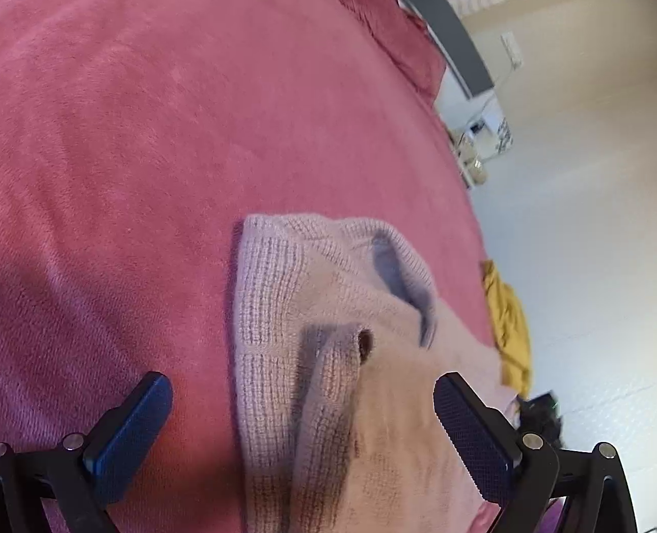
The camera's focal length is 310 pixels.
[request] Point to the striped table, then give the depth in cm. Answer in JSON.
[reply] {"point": null, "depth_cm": null}
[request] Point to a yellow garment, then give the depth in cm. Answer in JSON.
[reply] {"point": [509, 324], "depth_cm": 61.8}
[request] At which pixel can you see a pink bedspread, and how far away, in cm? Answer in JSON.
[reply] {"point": [98, 167], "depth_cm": 9.6}
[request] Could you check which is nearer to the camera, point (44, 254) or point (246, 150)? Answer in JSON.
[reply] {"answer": "point (44, 254)"}
